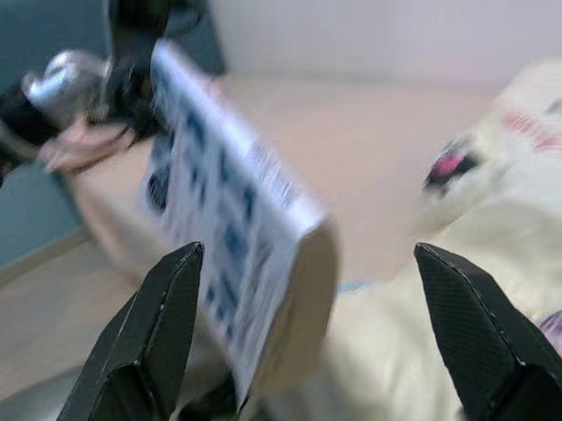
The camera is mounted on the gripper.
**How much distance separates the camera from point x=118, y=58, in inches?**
The depth is 11.5 inches.

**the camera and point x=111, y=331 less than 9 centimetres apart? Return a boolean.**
true

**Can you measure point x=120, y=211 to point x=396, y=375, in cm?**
I get 68.4 centimetres.

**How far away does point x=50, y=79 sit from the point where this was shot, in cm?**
About 33.9 centimetres.

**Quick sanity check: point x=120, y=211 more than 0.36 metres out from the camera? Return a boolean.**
true

